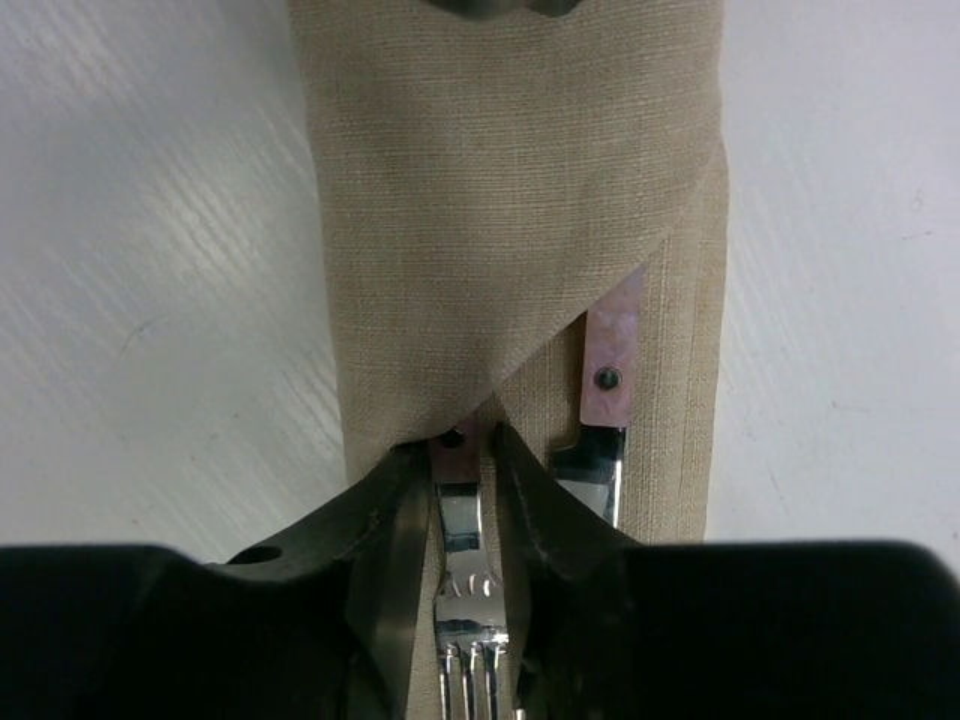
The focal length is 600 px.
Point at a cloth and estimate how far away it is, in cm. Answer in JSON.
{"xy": [525, 156], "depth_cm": 12.3}
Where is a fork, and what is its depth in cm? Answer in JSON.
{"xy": [468, 603], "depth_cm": 15.3}
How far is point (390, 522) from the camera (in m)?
0.089
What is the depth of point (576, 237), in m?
0.127
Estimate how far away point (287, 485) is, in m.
0.159
